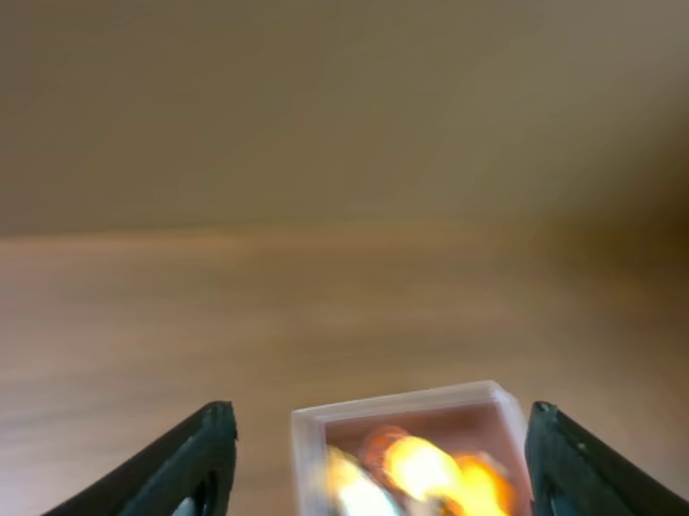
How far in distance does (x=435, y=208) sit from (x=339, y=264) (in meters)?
0.176

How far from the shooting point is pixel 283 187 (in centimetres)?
61.7

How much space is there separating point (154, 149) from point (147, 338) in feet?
0.698

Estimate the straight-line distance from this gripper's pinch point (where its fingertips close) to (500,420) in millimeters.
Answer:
384

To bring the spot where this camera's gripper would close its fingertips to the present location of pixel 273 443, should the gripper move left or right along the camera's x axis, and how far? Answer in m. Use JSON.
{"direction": "left", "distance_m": 0.077}

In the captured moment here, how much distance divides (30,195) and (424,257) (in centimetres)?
49.3

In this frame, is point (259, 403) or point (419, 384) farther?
point (419, 384)

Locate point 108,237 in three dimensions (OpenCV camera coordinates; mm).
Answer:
(-302, -27, 624)

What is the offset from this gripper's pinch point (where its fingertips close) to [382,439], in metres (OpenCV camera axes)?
(0.030, 0.143, 0.356)

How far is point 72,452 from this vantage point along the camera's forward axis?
1.472 ft

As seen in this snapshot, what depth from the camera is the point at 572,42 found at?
0.517 meters

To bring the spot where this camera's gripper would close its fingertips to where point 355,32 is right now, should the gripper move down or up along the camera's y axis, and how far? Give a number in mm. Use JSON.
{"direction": "up", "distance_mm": 264}

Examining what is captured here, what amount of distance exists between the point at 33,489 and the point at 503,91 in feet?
2.071

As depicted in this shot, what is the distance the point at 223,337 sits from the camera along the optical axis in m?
0.547

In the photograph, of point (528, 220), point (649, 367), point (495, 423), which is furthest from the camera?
point (528, 220)

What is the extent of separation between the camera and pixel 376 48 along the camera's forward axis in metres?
0.490

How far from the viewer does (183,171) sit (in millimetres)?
572

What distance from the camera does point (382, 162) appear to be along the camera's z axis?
2.010 feet

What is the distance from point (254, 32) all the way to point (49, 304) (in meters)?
0.378

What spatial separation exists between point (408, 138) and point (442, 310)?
228 millimetres

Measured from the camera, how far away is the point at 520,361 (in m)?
0.568

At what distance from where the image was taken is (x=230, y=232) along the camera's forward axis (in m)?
0.656

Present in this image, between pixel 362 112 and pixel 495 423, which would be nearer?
pixel 495 423

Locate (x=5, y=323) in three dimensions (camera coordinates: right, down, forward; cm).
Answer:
(-36.6, 7.1, 53.2)

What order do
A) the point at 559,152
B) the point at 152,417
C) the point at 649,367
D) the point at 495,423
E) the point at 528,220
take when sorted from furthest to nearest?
the point at 528,220, the point at 559,152, the point at 649,367, the point at 152,417, the point at 495,423

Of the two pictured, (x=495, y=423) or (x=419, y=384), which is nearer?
(x=495, y=423)

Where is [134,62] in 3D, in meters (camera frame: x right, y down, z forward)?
(-0.202, -0.189, 0.466)
